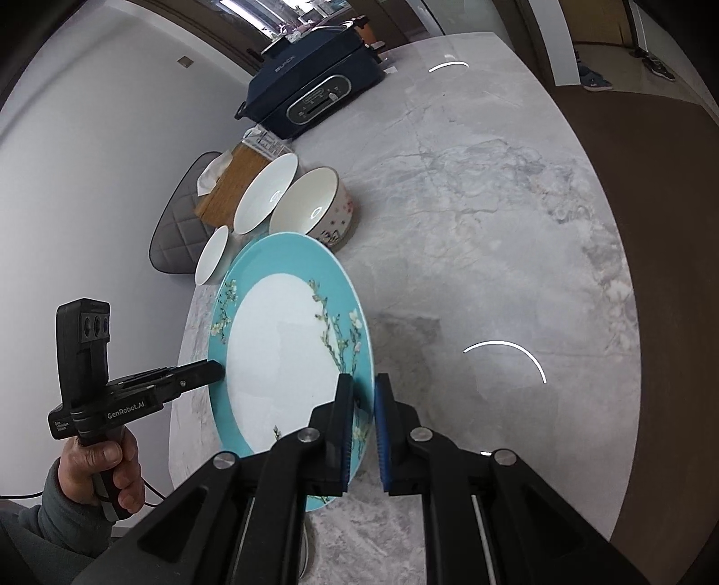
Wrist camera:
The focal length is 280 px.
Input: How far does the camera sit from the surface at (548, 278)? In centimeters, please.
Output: About 18.3 cm
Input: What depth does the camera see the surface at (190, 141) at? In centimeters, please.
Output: About 93.0 cm
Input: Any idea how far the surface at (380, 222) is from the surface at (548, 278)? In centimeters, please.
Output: About 19.1 cm
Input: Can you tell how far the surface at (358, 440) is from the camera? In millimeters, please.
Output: About 120 mm
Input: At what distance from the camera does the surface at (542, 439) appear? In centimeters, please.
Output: About 15.3 cm
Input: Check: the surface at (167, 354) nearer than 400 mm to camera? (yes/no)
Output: No
